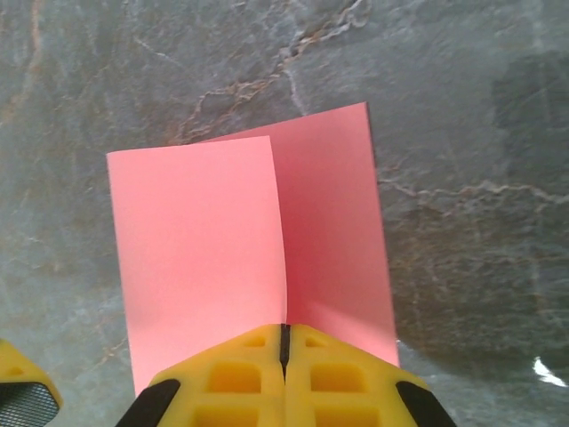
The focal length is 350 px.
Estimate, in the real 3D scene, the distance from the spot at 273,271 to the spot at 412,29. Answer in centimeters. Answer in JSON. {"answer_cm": 7.4}
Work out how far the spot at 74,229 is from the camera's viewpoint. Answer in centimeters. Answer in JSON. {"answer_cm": 20.0}
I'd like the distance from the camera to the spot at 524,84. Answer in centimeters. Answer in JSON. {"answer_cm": 6.6}
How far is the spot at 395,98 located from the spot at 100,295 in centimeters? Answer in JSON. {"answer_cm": 19.4}
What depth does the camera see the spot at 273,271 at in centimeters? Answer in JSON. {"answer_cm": 10.8}
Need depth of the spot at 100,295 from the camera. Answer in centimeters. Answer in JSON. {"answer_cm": 19.9}
